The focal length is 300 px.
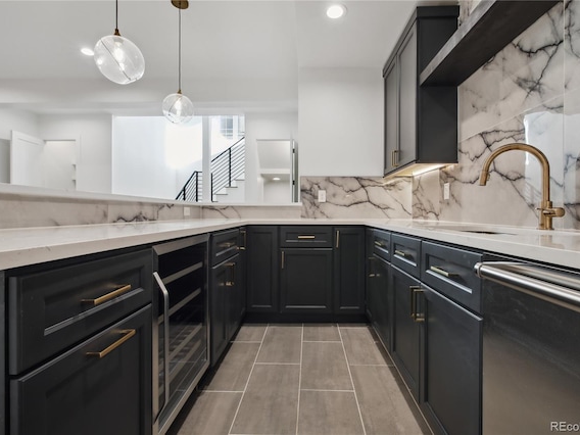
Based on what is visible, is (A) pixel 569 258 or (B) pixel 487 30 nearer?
(A) pixel 569 258

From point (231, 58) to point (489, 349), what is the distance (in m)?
3.81

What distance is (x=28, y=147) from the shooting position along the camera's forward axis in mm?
5714

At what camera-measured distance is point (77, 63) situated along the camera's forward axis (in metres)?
3.87

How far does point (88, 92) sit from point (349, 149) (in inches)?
151

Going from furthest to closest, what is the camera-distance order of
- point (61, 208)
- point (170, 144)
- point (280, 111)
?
point (170, 144) > point (280, 111) > point (61, 208)

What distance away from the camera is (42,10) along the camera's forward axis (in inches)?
112

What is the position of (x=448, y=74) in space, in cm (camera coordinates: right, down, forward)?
(107, -97, 202)

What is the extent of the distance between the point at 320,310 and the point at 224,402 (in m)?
1.22

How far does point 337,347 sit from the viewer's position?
2.16m

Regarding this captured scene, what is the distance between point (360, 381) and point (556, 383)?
1298 millimetres

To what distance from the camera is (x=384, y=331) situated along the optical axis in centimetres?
195

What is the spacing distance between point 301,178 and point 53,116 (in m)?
5.90

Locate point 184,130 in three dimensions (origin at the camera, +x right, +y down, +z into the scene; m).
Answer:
(-3.34, -2.76, 9.48)

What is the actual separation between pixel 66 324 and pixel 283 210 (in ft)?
8.64

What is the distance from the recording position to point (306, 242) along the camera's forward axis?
261 cm

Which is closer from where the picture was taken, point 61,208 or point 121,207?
point 61,208

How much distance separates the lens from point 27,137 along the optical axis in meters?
5.67

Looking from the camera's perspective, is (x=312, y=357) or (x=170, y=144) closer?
(x=312, y=357)

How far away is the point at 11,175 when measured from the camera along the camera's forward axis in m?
5.51

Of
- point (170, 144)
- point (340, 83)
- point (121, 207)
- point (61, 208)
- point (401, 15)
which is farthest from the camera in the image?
point (170, 144)

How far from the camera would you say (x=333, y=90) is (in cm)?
304

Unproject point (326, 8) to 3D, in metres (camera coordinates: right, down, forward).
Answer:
(0.26, -1.49, 2.14)
